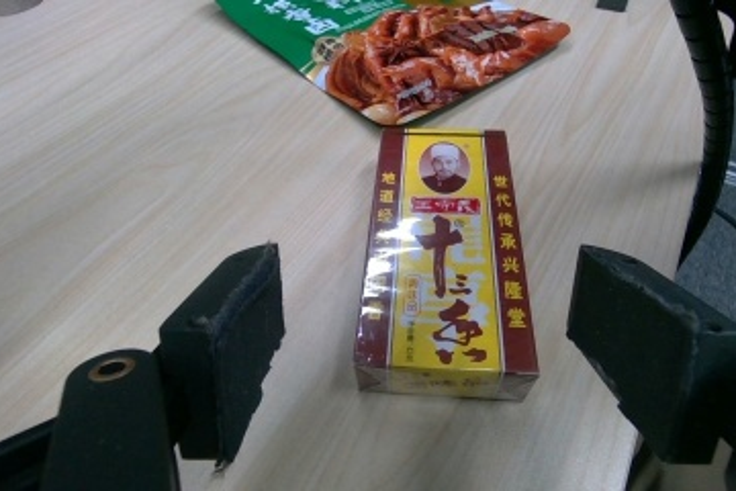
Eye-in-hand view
Q1. 3.2 centimetres wide hole, the box @ 444,332 pass or not
A: Yes
B: No
A1. B

Q2. How far is the box @ 444,332 from where the picture was taken?
A: 14 centimetres
B: 8 centimetres
A2. A

